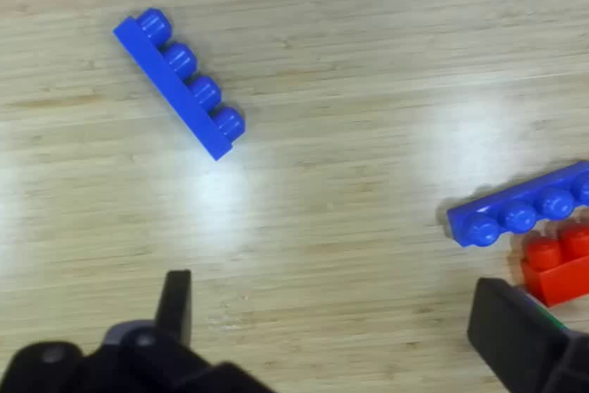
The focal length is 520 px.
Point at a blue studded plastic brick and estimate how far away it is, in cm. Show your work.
Location: (168, 62)
Opposite edges: (134, 18), (231, 145)
Span in pixels = √((231 − 134)² + (145 − 18)²) = 160 px
Physical span ≈ 12.1 cm
Distance = focal length × physical span ÷ span in pixels = 520 × 12.1 ÷ 160 = 39.3 cm
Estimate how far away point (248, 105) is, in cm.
44.2
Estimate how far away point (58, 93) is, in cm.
43.5
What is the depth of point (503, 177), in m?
0.469
